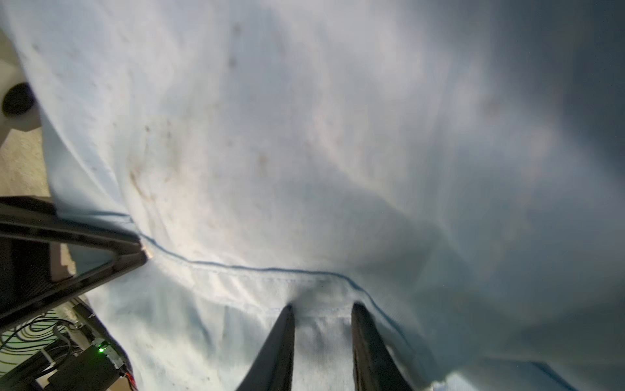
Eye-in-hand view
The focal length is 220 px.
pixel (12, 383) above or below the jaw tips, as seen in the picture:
Below.
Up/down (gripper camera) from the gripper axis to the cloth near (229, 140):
Up.
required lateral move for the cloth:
Left.
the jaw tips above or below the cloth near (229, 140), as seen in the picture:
Below.
